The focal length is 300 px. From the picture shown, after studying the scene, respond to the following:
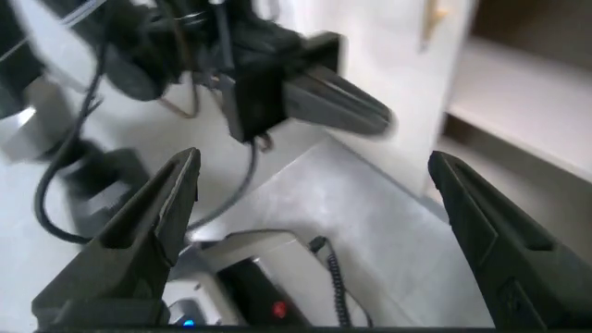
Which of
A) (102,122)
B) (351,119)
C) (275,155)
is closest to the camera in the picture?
(351,119)

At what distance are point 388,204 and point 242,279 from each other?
1.553 feet

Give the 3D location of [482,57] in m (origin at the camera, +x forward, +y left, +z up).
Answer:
(0.625, -0.386, 0.226)

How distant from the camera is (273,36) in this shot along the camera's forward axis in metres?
0.207

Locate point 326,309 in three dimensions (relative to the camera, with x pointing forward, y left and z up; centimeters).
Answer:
(62.3, -6.0, -29.7)

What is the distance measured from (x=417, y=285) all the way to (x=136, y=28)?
786 mm

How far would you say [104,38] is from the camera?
0.216m

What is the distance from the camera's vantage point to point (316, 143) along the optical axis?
107.4cm

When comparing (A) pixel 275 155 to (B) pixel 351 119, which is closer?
(B) pixel 351 119

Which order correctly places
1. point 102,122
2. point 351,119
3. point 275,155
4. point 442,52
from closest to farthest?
point 351,119 < point 442,52 < point 102,122 < point 275,155

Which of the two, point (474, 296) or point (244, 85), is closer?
point (244, 85)

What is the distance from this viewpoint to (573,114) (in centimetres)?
51.2

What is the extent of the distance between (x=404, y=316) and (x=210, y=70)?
734 millimetres

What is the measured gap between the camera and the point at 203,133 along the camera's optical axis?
816mm

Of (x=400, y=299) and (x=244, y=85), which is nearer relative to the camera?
(x=244, y=85)

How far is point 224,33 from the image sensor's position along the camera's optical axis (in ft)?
0.671

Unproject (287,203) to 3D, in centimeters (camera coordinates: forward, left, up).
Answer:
(100.5, 3.2, -12.6)

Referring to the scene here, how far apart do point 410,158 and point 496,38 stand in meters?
0.315

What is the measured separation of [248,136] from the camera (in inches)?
8.40

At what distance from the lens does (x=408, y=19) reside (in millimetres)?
447

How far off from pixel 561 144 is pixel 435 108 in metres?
0.199

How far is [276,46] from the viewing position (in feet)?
0.661

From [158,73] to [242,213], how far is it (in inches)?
33.13
